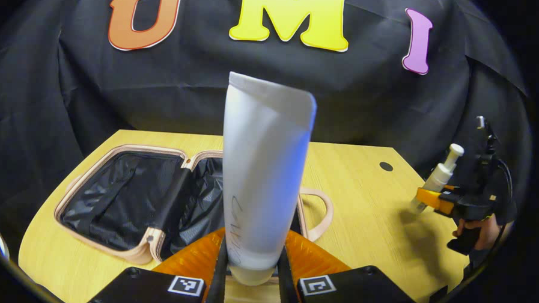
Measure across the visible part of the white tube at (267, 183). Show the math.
Actual size ≈ 3.1 cm
Edges: (224, 175), (299, 189)
Size in the image = √((299 − 224)² + (189 − 175)²) = 76 px
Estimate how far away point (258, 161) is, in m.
0.065
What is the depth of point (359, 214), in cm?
36.1
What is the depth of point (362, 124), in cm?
58.7
